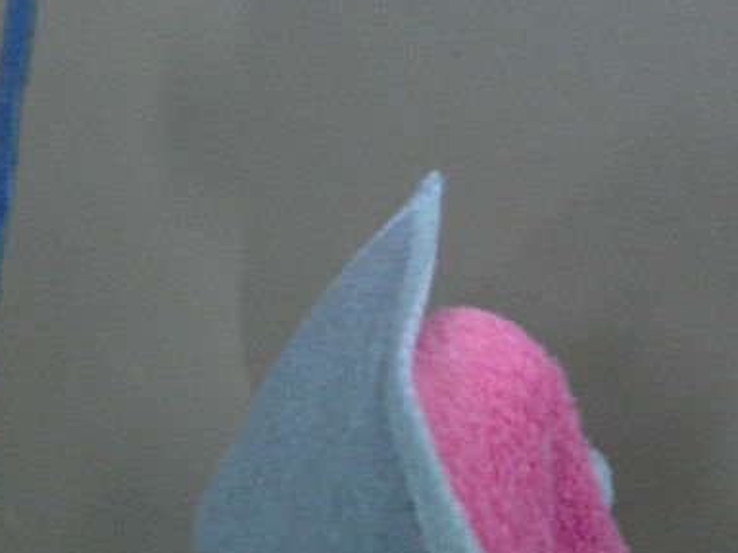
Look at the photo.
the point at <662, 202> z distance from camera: 212 millimeters
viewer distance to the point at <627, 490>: 228 millimeters
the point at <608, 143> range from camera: 212 millimeters
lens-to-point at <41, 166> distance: 249 millimeters
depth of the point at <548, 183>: 217 millimeters
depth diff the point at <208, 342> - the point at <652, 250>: 34 millimeters
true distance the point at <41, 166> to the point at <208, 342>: 68 millimeters
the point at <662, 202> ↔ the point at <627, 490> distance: 75 millimeters
